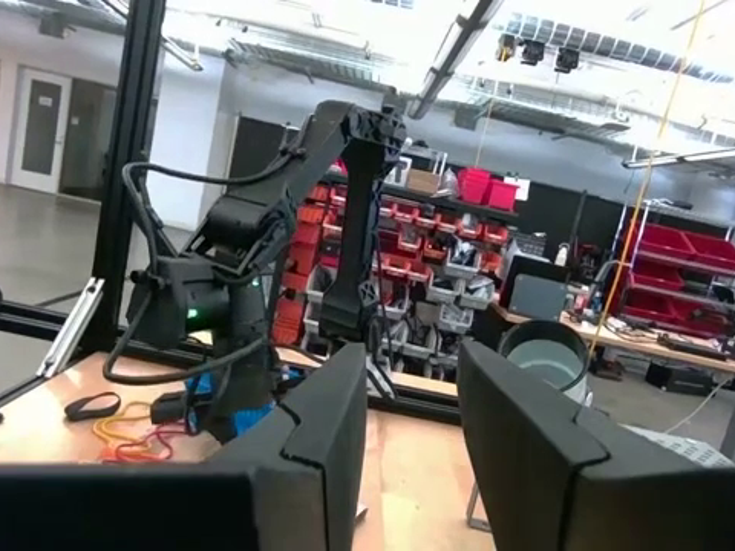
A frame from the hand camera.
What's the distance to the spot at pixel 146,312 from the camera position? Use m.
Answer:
It's 0.42 meters away.
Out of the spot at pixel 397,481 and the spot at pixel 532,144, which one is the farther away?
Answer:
The spot at pixel 532,144.
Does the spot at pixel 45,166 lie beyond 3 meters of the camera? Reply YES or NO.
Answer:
YES
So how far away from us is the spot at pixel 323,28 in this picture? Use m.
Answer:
Looks like 4.23 meters.
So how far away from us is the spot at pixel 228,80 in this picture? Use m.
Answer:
Estimated at 4.96 meters.
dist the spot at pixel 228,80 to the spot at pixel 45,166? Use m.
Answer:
That's roughly 2.00 meters.
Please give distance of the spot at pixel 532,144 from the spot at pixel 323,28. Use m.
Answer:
Approximately 2.25 meters.
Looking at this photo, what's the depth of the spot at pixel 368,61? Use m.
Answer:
Maybe 4.60 meters.
